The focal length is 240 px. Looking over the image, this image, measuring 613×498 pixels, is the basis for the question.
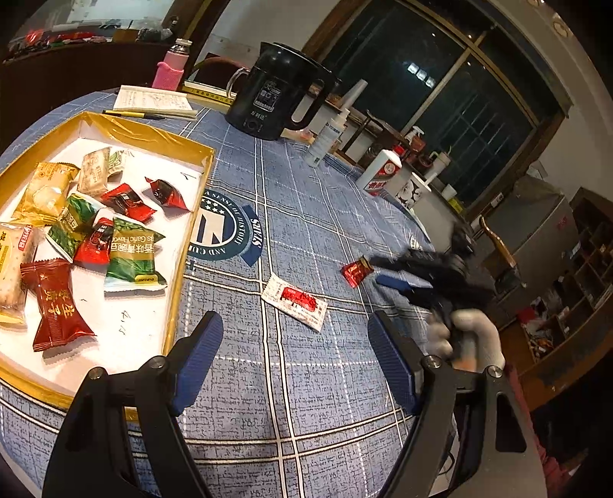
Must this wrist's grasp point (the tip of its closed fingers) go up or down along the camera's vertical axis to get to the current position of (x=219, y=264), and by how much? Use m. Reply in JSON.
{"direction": "up", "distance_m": 0.022}

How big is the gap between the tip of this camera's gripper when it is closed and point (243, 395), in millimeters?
89

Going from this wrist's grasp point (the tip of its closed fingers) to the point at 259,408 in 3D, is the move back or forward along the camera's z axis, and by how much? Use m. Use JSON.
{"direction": "forward", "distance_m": 0.022}

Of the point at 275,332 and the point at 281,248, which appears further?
the point at 281,248

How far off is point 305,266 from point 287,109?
410 millimetres

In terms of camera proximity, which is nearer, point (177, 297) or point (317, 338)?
point (177, 297)

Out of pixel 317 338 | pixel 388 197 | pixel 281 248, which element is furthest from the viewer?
pixel 388 197

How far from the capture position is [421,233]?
0.778 meters

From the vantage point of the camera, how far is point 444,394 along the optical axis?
5.4 cm

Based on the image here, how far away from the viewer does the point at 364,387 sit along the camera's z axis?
0.218m

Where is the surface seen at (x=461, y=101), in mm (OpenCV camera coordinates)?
(1249, -1125, 1165)

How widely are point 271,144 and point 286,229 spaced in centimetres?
31.0

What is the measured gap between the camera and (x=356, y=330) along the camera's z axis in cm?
26.8

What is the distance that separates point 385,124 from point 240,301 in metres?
1.630

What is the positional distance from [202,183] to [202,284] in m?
0.115

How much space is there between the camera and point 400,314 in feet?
1.150

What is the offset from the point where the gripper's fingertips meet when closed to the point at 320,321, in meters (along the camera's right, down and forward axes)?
(0.028, 0.042, 0.119)

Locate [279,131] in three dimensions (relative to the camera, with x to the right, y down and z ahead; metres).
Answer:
(-0.039, -0.305, 0.548)

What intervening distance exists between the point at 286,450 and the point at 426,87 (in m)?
1.970

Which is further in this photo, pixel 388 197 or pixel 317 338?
pixel 388 197

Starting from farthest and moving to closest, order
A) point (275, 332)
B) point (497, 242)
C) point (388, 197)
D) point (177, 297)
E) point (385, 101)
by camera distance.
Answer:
point (385, 101)
point (497, 242)
point (388, 197)
point (275, 332)
point (177, 297)

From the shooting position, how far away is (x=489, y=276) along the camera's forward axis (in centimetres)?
20.5

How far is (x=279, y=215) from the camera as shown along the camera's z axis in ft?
1.131

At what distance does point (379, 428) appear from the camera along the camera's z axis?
0.614ft

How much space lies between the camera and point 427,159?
1443 mm

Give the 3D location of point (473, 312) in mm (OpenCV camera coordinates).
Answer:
(199, 68, 201)

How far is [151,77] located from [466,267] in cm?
168.4
